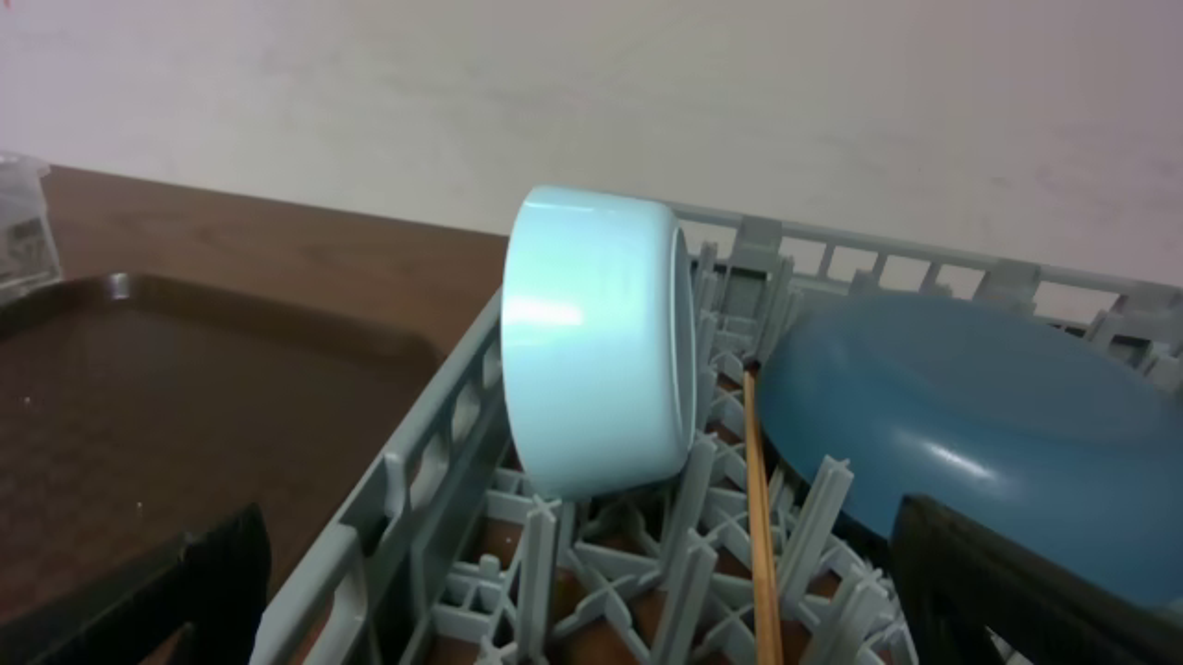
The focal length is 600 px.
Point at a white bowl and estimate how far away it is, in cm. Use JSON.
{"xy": [597, 302], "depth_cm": 17.8}
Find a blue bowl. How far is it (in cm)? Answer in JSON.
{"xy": [980, 414], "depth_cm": 24.2}
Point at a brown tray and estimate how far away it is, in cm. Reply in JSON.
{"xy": [204, 399], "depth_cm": 35.7}
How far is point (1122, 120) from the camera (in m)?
0.50
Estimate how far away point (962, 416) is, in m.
0.24
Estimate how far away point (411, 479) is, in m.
0.21
